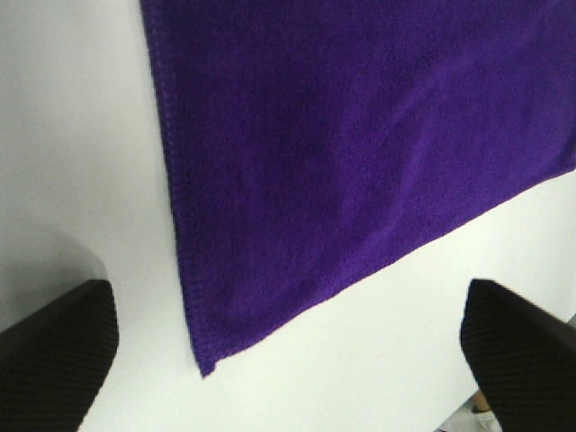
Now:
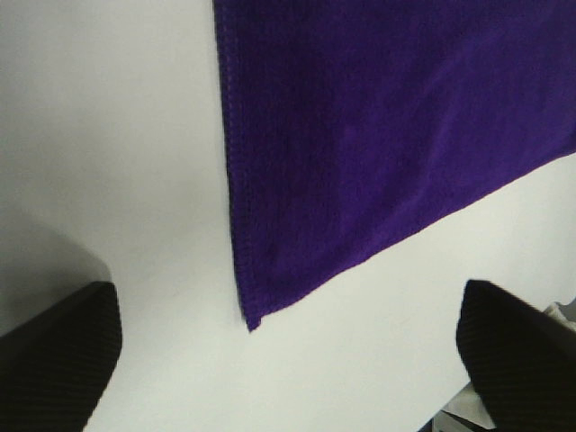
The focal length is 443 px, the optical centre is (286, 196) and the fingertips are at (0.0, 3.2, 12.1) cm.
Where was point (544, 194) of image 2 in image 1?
[535, 216]
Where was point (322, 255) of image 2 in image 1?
[285, 292]
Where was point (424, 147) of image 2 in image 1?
[396, 176]
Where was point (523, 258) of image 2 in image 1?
[515, 278]
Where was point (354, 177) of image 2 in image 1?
[318, 210]
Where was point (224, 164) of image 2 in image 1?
[168, 202]
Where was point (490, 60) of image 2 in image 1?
[467, 85]
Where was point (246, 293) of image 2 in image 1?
[198, 338]
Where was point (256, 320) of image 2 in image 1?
[209, 365]
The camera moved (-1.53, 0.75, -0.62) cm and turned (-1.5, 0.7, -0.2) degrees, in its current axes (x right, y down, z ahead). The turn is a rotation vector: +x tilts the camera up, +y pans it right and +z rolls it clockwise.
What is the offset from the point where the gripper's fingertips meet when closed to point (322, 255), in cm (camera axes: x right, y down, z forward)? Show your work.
Same point in image 1: (285, 292)
Lens distortion: small
Without the rotation = (285, 292) rotated by (1.5, -0.7, 0.2) degrees = (279, 280)
Shift in x = 279 - 322 = -43 px
Pixels from centre = 279 - 286 = -7 px
Depth = (focal length · move right - pixels from centre · move ahead) / shift = (443 · (-1.53) - (-7) · (-0.62)) / (-43) = (-677.79 - 4.34) / (-43) = -682.13 / (-43) = 15.9 cm
Right of the camera = (x - centre x) · depth / focal length = (322 - 286) · 15.9 / 443 = 1.3 cm
Down from the camera = (y - centre y) · depth / focal length = (255 - 196) · 15.9 / 443 = 2.1 cm
From the fingertips = (right, down, depth) - fingertips = (1.3, 2.1, 15.9) - (0.0, 3.2, 12.1) = (1.3, -1.1, 3.8) cm
If I closed now, would that point be between the fingertips? no
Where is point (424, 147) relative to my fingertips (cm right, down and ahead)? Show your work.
Same point in image 1: (396, 176)
Lens distortion: small
Without the rotation = (396, 176) rotated by (1.5, -0.7, 0.2) degrees = (391, 165)
Shift in x = 391 - 424 = -33 px
Pixels from centre = 391 - 286 = 105 px
Depth = (focal length · move right - pixels from centre · move ahead) / shift = (443 · (-1.53) - 105 · (-0.62)) / (-33) = (-677.79 - (-65.1)) / (-33) = -612.69 / (-33) = 18.6 cm
Right of the camera = (x - centre x) · depth / focal length = (424 - 286) · 18.6 / 443 = 5.8 cm
Down from the camera = (y - centre y) · depth / focal length = (147 - 196) · 18.6 / 443 = -2.1 cm
From the fingertips = (right, down, depth) - fingertips = (5.8, -2.1, 18.6) - (0.0, 3.2, 12.1) = (5.8, -5.3, 6.5) cm
If I closed now, would that point be between the fingertips? no
